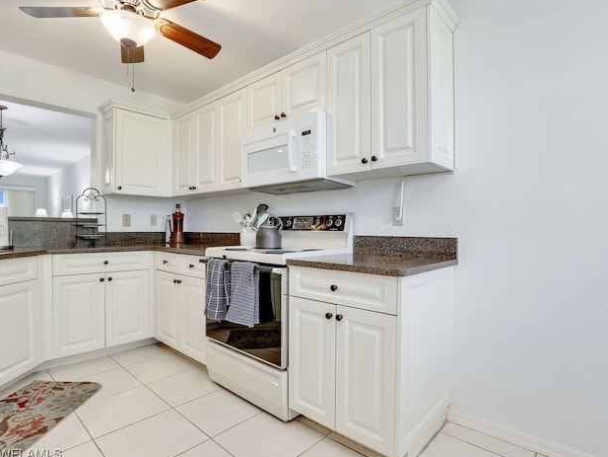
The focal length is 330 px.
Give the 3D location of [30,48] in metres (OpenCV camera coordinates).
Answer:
(-2.03, -1.32, 2.47)

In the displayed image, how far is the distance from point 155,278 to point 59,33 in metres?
1.86

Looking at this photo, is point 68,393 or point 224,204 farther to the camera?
point 224,204

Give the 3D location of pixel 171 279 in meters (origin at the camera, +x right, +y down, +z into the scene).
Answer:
(-1.03, 0.40, 2.60)

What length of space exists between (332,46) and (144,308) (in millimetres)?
2416

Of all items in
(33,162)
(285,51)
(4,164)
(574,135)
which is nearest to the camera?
(574,135)

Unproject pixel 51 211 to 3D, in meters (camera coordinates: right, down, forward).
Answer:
(-5.81, -0.38, 7.66)

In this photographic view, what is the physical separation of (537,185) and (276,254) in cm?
131

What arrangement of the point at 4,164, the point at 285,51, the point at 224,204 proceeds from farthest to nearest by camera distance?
the point at 4,164 > the point at 224,204 > the point at 285,51

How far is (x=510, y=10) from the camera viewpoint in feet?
5.45

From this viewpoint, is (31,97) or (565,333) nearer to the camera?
(565,333)

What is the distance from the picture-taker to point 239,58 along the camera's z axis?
2.55 m

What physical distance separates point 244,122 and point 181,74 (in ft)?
2.87

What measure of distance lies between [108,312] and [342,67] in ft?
8.00

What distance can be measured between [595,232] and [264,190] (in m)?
1.87

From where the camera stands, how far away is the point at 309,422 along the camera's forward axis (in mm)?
1730

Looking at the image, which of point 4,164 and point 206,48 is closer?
point 206,48

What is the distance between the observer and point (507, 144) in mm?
1657

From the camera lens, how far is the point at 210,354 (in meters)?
2.18

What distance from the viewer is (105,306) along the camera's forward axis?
2585mm

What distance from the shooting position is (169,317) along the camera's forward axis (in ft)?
8.59

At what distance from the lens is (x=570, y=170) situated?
1.50m

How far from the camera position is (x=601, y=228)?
1.44 meters
